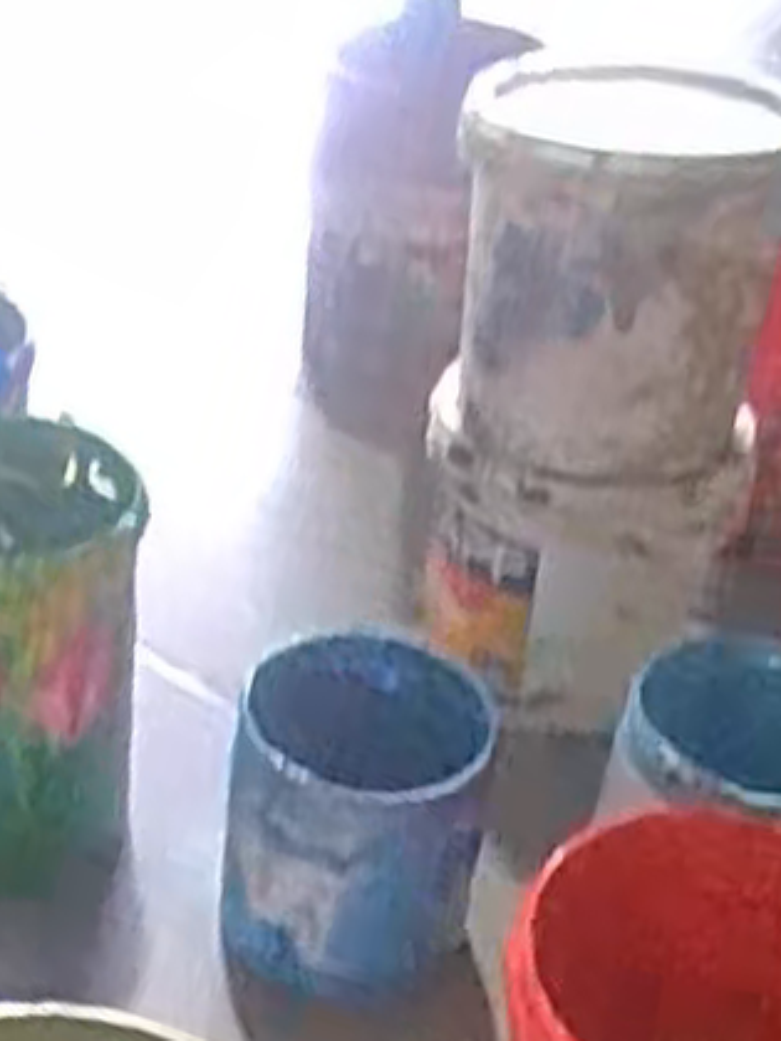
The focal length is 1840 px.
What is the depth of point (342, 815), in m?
0.60
